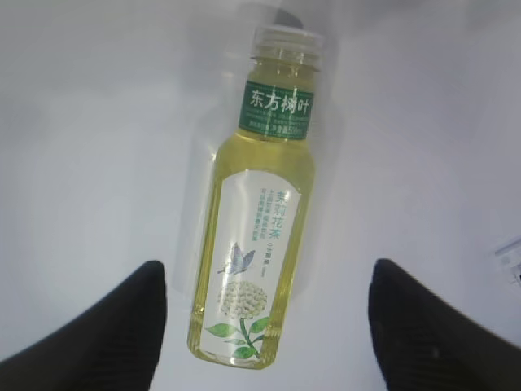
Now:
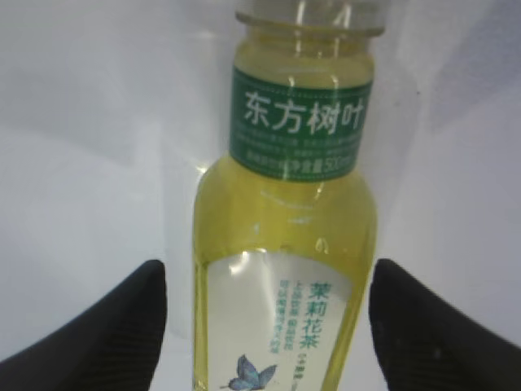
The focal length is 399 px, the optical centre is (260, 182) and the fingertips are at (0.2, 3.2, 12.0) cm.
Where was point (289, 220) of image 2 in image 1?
[268, 155]
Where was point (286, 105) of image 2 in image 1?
[272, 96]
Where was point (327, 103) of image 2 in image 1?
[291, 97]
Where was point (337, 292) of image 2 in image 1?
[292, 199]
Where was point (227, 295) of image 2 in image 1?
[231, 197]
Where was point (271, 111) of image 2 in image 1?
[264, 99]
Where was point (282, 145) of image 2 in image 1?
[268, 116]
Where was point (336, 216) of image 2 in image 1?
[293, 158]
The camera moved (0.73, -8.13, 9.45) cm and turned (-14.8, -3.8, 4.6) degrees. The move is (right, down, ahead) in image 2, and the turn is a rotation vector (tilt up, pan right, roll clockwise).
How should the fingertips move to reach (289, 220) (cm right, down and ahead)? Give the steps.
Same point in image 1: (268, 155)
Lens distortion: small
Without the rotation = (268, 155) rotated by (14.8, 3.8, -4.6) degrees = (289, 45)
Disparity in y = 45 - 220 = -175 px
Pixels from centre = 45 - 182 = -137 px
Depth = (focal length * move down - pixels from centre * move ahead) / disparity = (399 * (-8.13) - (-137) * 9.45) / (-175) = (-3243.87 - (-1294.65)) / (-175) = -1949.22 / (-175) = 11.1 cm
Right of the camera = (x - centre x) * depth / focal length = (289 - 260) * 11.1 / 399 = 0.8 cm
Down from the camera = (y - centre y) * depth / focal length = (220 - 182) * 11.1 / 399 = 1.1 cm
From the fingertips = (right, down, depth) - fingertips = (0.8, 1.1, 11.1) - (0.2, 3.2, 12.0) = (0.6, -2.1, -0.9) cm
Would the fingertips close on that exact spot? no
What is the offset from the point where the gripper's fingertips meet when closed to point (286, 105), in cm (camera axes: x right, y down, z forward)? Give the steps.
Same point in image 1: (272, 96)
Lens distortion: small
Without the rotation = (272, 96) rotated by (14.8, 3.8, -4.6) degrees = (289, -23)
Disparity in y = -23 - 105 = -128 px
Pixels from centre = -23 - 182 = -205 px
Depth = (focal length * move down - pixels from centre * move ahead) / disparity = (399 * (-8.13) - (-205) * 9.45) / (-128) = (-3243.87 - (-1937.25)) / (-128) = -1306.62 / (-128) = 10.2 cm
Right of the camera = (x - centre x) * depth / focal length = (286 - 260) * 10.2 / 399 = 0.7 cm
Down from the camera = (y - centre y) * depth / focal length = (105 - 182) * 10.2 / 399 = -2.0 cm
From the fingertips = (right, down, depth) - fingertips = (0.7, -2.0, 10.2) - (0.2, 3.2, 12.0) = (0.5, -5.2, -1.8) cm
Would the fingertips close on that exact spot? no
